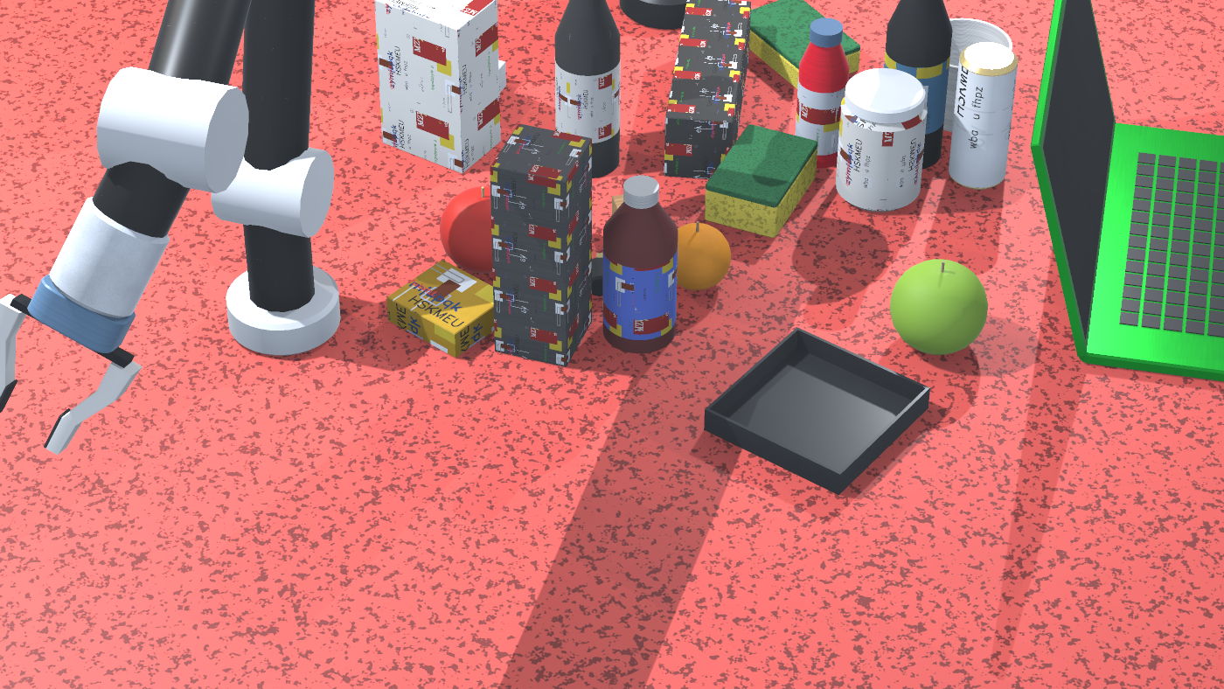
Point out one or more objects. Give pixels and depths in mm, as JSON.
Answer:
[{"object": "can", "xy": [983, 115], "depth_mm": 2612}, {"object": "bottle", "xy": [640, 271], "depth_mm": 2422}]

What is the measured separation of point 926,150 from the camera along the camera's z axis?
268.1 centimetres

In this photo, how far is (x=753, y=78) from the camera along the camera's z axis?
281.2cm

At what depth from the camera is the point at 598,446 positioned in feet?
7.822

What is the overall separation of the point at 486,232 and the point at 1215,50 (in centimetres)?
81.2

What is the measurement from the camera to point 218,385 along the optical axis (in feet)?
8.016

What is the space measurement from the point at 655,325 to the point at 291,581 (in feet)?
1.345

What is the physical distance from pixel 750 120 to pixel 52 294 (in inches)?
37.21

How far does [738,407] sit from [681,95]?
38.0 centimetres

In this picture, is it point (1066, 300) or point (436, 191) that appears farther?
point (436, 191)

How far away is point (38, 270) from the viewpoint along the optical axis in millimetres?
2566

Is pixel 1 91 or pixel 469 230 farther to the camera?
pixel 1 91

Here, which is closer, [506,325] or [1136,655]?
[1136,655]

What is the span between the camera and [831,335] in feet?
8.202

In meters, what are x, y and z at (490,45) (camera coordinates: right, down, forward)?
(-0.113, -0.276, 2.643)

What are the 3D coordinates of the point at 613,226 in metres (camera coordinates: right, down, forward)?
(0.001, -0.100, 2.421)

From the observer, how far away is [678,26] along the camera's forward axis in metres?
2.874

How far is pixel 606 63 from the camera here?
260.5 centimetres
